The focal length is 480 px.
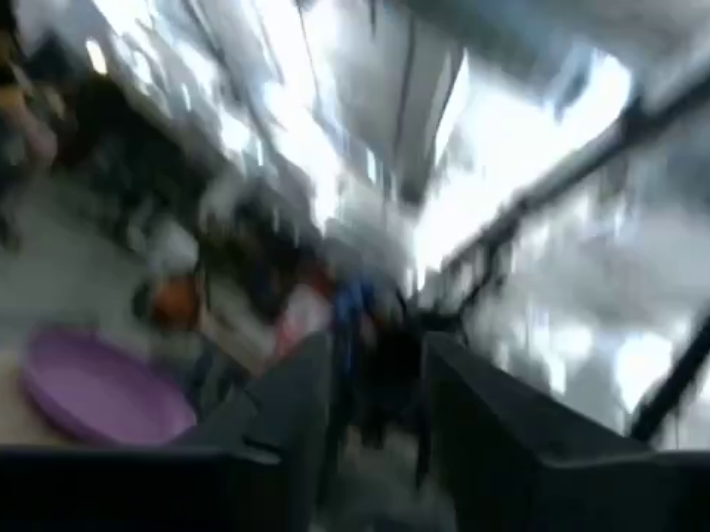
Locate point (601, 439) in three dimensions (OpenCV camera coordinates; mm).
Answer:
(31, 22, 62)

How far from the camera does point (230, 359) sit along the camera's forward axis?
1.84 meters

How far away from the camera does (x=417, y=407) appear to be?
0.50m

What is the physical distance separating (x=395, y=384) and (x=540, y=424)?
47.4 centimetres

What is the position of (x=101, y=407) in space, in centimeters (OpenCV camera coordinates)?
(-25.9, 14.4, 47.6)

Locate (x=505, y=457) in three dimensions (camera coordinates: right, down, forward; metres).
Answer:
(0.021, 0.027, 0.067)

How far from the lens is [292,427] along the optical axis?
0.06 m

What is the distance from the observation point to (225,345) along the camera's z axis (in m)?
1.93

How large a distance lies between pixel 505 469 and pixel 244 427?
37 mm

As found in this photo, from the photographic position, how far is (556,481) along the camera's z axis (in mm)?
56

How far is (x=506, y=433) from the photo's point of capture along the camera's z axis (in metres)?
0.07

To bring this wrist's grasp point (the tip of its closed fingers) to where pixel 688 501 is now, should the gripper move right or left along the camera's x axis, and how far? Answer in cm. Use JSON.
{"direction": "right", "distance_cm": 2.0}

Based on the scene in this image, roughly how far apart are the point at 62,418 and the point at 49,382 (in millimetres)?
76

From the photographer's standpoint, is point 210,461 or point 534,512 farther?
point 534,512

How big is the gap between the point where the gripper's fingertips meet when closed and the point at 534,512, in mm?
53

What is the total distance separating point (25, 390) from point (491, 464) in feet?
1.47

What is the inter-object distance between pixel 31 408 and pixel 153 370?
154 millimetres

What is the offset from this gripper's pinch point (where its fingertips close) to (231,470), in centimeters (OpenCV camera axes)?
(-1.6, -0.5, -7.4)

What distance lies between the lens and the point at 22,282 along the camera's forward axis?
322.4cm

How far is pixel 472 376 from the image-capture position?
8.1 centimetres

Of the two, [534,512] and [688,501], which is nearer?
[688,501]

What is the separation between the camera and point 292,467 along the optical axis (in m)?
0.06

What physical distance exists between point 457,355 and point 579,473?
4.0 centimetres
